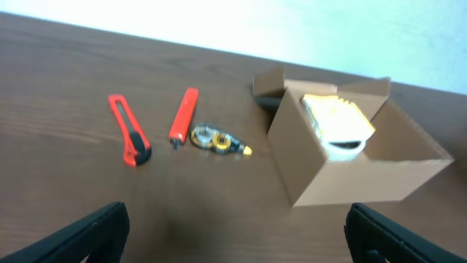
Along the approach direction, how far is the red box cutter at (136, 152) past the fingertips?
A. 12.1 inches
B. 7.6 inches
B. 7.6 inches
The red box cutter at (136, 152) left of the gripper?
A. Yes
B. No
A. Yes
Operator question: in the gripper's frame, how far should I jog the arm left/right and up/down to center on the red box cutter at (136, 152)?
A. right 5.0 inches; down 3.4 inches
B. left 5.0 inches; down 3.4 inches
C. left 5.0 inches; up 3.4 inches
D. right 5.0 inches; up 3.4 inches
B. left 5.0 inches; down 3.4 inches
